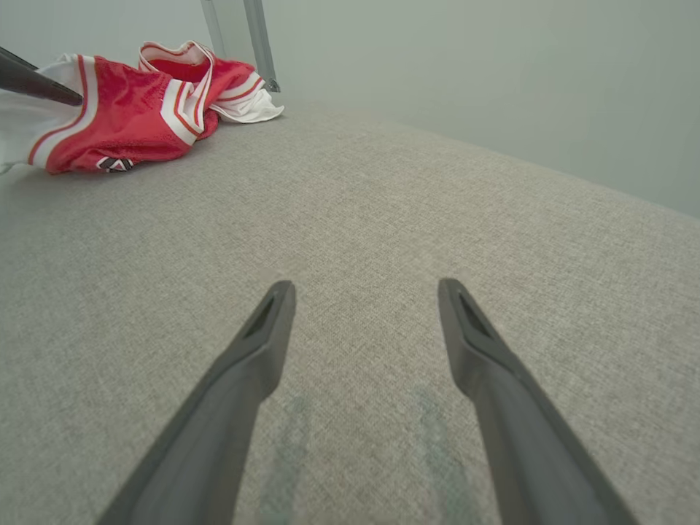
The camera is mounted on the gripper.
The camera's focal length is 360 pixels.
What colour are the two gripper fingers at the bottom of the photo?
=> Dark grey
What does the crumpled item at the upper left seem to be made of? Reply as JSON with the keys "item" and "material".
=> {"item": "crumpled item at the upper left", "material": "fabric"}
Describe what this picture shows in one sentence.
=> Two dark gripper fingers point out over a plain greyish surface, with a crumpled red and white garment lying at the upper left and another dark tool tip reaching toward it.
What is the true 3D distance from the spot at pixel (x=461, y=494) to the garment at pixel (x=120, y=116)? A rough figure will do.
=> About 364 mm apart.
